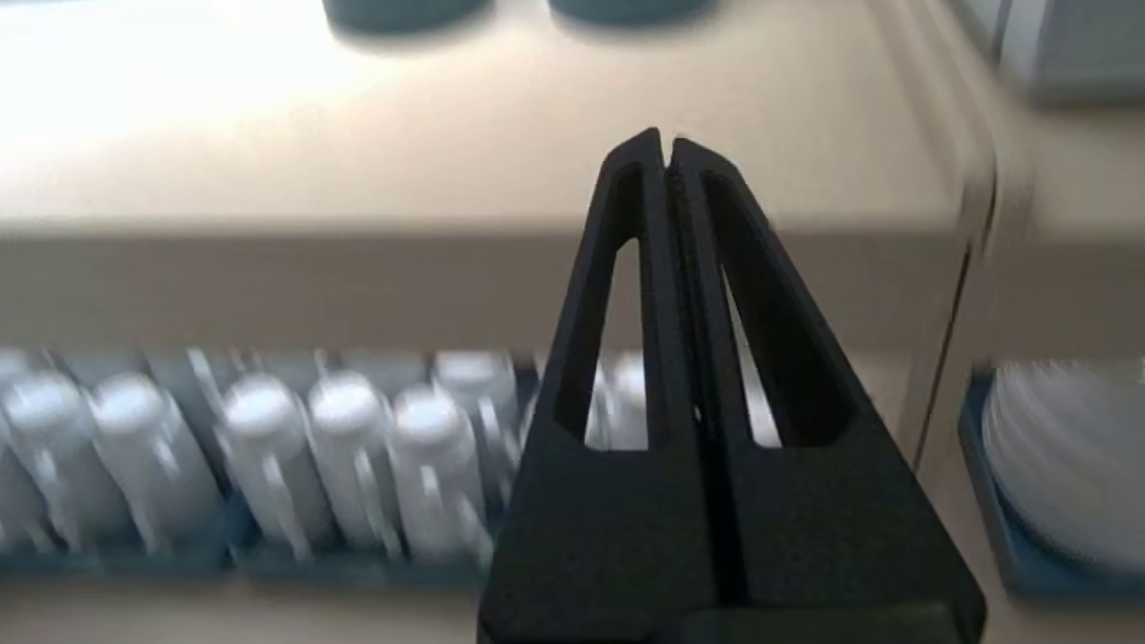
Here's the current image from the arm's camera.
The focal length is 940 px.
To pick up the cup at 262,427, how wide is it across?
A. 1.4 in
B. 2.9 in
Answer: B
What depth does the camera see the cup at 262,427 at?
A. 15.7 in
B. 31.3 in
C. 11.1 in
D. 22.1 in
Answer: B
